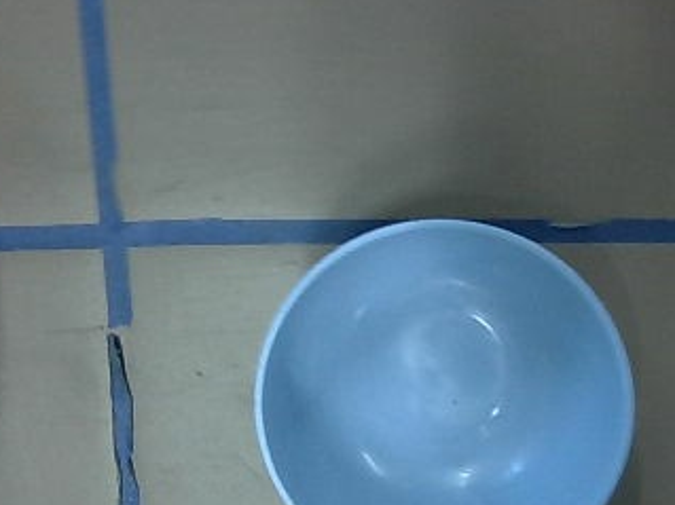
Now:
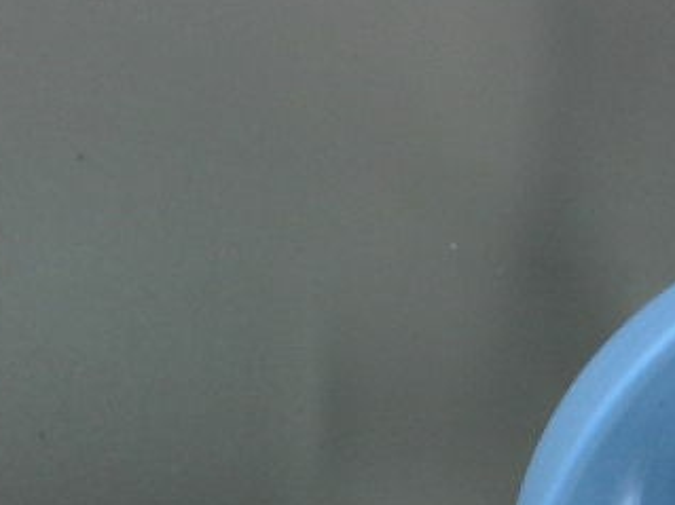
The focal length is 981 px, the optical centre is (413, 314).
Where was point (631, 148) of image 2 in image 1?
out of view
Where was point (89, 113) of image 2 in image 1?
out of view
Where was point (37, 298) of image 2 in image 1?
out of view
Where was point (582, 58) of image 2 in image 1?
out of view
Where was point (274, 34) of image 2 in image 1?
out of view
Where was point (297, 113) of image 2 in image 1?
out of view
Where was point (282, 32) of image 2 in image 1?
out of view
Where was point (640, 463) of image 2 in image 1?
out of view
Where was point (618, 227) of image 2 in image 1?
out of view
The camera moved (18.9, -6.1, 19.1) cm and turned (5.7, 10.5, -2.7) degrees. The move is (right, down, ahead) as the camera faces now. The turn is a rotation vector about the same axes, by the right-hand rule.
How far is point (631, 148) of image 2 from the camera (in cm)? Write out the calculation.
Same point in image 1: out of view, so can't triangulate
Estimated depth ~ 24.2 cm
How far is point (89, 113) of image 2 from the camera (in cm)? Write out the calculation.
Same point in image 1: out of view, so can't triangulate
Estimated depth ~ 22.1 cm
